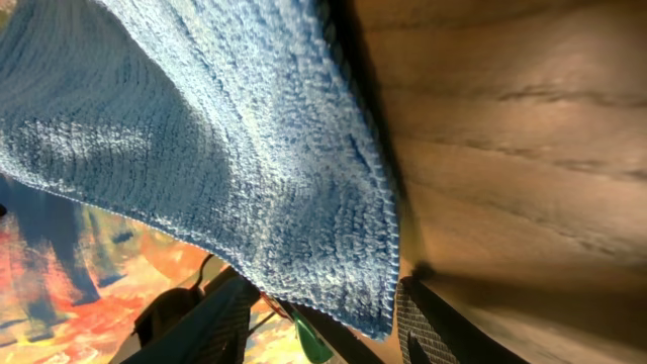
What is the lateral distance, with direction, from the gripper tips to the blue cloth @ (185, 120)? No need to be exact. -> Left 5 centimeters.
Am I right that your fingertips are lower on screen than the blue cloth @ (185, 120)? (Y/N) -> Y.
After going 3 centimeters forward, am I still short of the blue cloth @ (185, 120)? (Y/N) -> Y.
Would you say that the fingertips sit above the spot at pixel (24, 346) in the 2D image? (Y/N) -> Y.
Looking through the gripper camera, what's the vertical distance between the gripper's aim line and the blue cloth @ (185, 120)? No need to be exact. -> Up 4 centimeters.
